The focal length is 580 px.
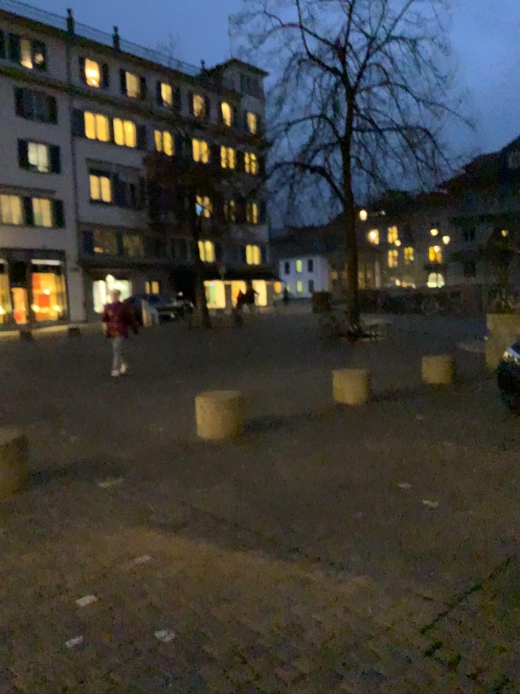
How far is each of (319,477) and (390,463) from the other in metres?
0.70

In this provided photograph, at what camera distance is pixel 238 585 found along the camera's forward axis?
2793mm

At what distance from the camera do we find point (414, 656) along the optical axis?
2.23 meters

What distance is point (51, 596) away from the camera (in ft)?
8.94

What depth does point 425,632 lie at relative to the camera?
7.83ft

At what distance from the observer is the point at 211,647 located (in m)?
2.27

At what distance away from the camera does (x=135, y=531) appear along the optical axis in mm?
3490

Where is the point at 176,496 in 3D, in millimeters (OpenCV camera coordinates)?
(-592, 1120, 4156)

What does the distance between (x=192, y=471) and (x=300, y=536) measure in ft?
5.06

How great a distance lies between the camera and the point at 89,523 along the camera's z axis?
363 centimetres

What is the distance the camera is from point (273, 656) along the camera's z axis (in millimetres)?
2221

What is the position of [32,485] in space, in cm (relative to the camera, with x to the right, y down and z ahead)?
(-170, 110, 438)

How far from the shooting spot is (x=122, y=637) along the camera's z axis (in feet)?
7.73

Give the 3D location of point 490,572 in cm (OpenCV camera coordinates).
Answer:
(115, 116, 289)
